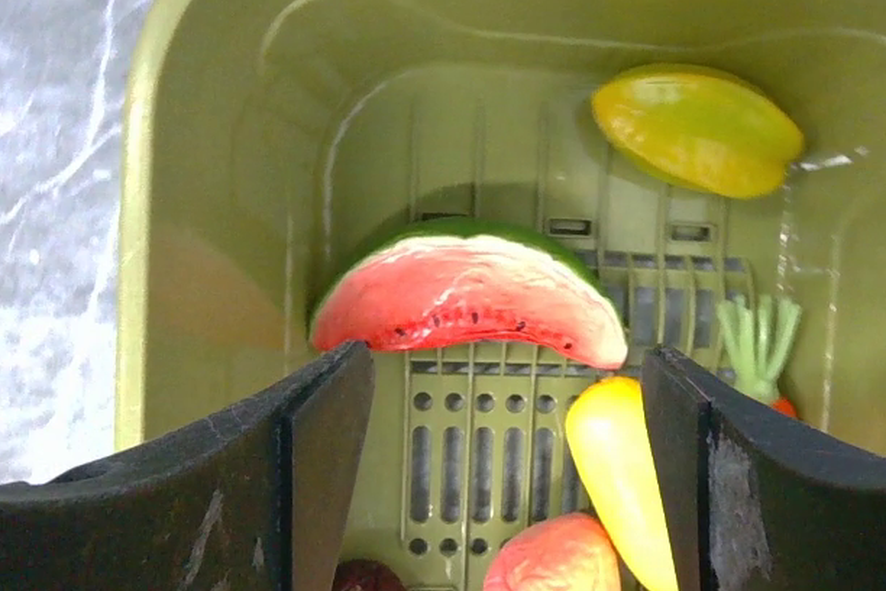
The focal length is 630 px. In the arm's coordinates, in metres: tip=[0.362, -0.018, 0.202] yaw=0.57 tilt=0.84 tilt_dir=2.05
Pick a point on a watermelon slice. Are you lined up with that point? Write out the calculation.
Watermelon slice: at (465, 281)
Where the gripper would land, going straight down: (488, 305)
Gap right in the image: about -0.010 m
Gap up in the image: about 0.011 m
Image right, in the arm's axes = (cos(yaw), sin(yaw)) = (cos(0.57), sin(0.57)) = (0.842, 0.540)
Image up, in the arm's axes = (-sin(yaw), cos(yaw)) = (-0.540, 0.842)
Move = gap right * image right + gap up * image up = -0.010 * (0.842, 0.540) + 0.011 * (-0.540, 0.842) = (-0.014, 0.004) m
New position = tip + move = (0.362, -0.018) + (-0.014, 0.004) = (0.348, -0.014) m
Length of the move = sqrt((-0.014)^2 + 0.004^2) = 0.015 m
Lined up (within 0.02 m)? 0.015 < 0.02, so yes
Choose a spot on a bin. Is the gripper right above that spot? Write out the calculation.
Bin: at (371, 67)
Where the gripper would land, going straight down: (488, 305)
Gap right in the image: about -0.052 m
Gap up in the image: about 0.107 m
Image right, in the arm's axes = (cos(yaw), sin(yaw)) = (cos(0.57), sin(0.57)) = (0.842, 0.540)
Image up, in the arm's axes = (-sin(yaw), cos(yaw)) = (-0.540, 0.842)
Move = gap right * image right + gap up * image up = -0.052 * (0.842, 0.540) + 0.107 * (-0.540, 0.842) = (-0.102, 0.062) m
New position = tip + move = (0.362, -0.018) + (-0.102, 0.062) = (0.260, 0.044) m
Length of the move = sqrt((-0.102)^2 + 0.062^2) = 0.119 m
Lined up (within 0.02 m)? 0.119 >= 0.02, so no
